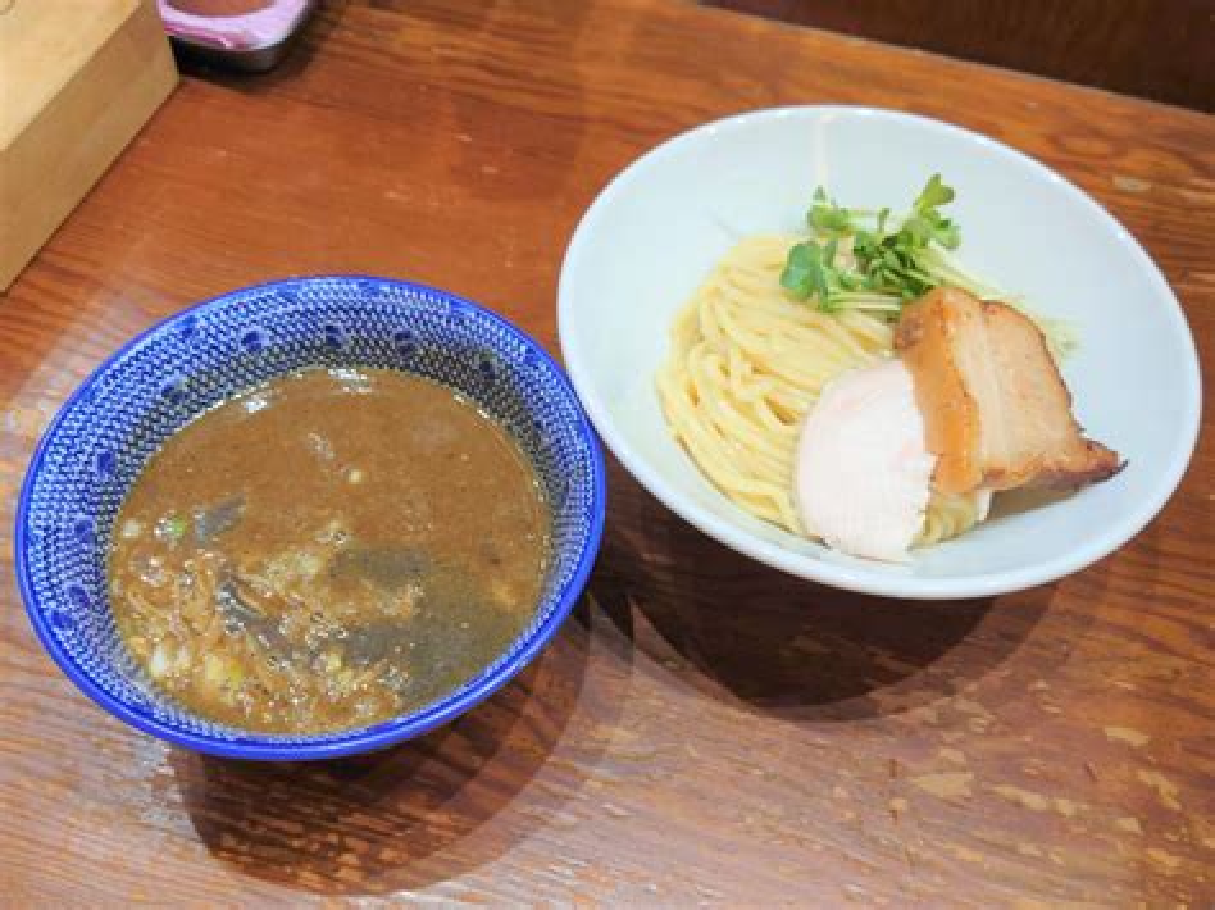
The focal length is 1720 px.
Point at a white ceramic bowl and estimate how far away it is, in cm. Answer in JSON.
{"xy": [1000, 247], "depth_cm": 63.4}
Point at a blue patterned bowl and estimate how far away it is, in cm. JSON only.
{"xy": [247, 360], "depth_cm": 55.5}
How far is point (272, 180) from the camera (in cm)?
68.9
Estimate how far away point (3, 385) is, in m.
0.62
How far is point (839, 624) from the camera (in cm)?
56.8
